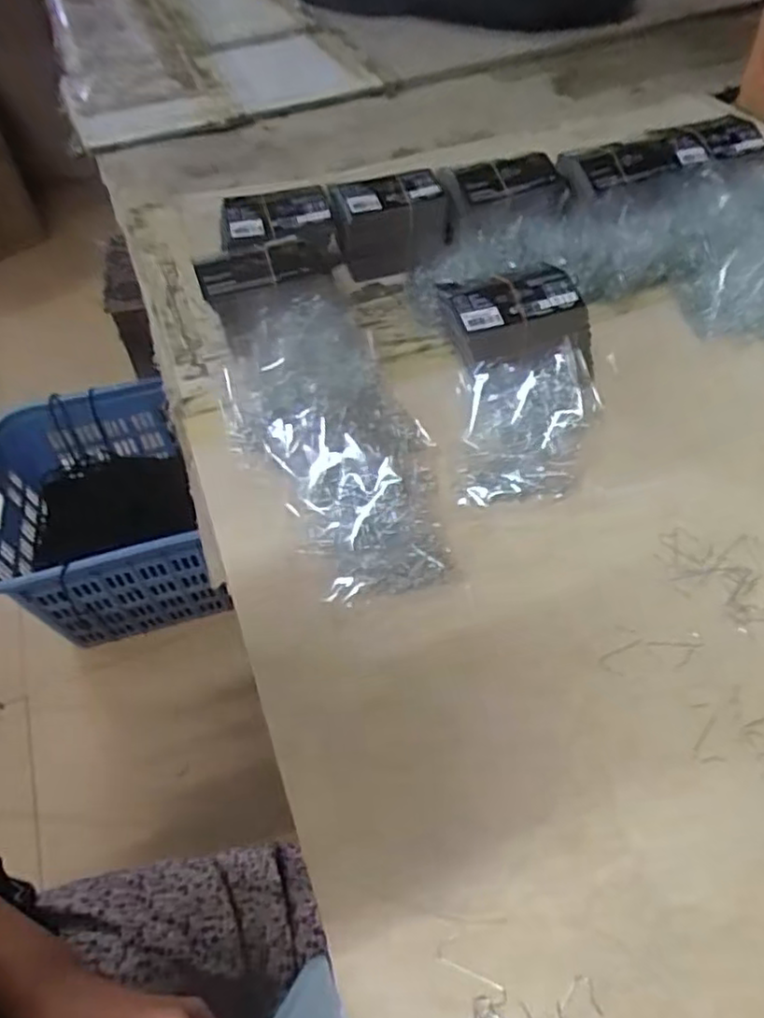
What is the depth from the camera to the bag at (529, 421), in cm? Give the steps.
Edges: (565, 337), (563, 494)
Real size across the line of sight ≈ 11.9 cm
Size in pixels = √((565 − 563)² + (494 − 337)²) = 157 px
Focal length ≈ 680 px
Distance = focal length × real size ÷ size in pixels = 680 × 11.9 ÷ 157 = 51.5 cm
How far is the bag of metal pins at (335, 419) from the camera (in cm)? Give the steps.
Edges: (252, 295), (427, 585)
Real size across the line of sight ≈ 25.6 cm
Size in pixels = √((427 − 252)² + (585 − 295)²) = 339 px
Distance = focal length × real size ÷ size in pixels = 680 × 25.6 ÷ 339 = 51.4 cm
